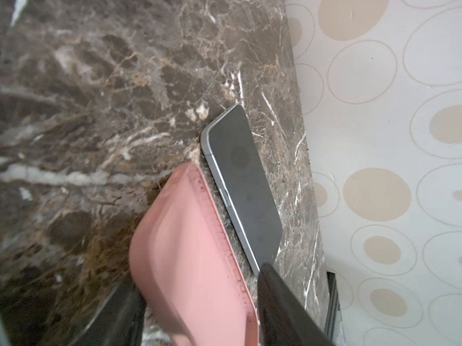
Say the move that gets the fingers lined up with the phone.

Right 2.2cm / up 2.0cm

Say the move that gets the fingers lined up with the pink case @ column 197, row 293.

Left 0.2cm / down 3.5cm

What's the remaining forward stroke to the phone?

9.6cm

